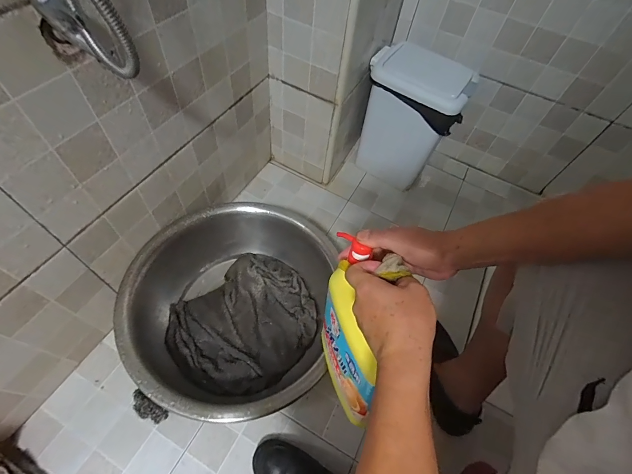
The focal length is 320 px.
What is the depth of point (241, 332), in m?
0.74
